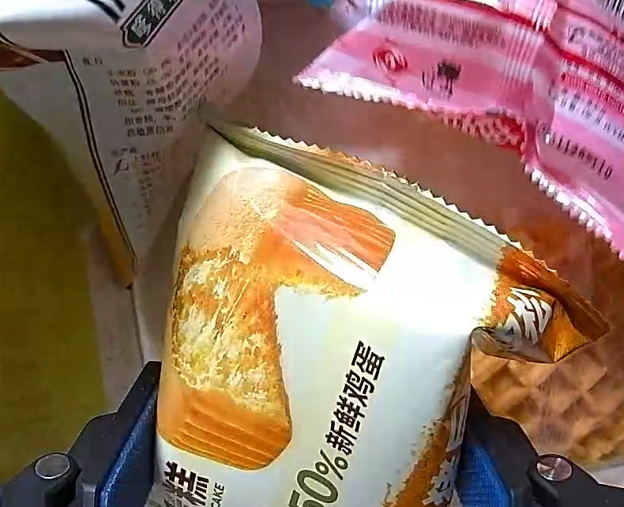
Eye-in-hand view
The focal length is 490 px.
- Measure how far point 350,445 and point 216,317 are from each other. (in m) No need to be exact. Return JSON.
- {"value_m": 0.03}
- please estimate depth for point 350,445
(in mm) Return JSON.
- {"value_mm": 77}
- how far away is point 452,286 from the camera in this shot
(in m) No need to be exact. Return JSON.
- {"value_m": 0.08}
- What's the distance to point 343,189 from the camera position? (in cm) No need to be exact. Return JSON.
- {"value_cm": 9}
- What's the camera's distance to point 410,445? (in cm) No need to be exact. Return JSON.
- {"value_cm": 8}
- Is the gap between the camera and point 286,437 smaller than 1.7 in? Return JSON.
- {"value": false}
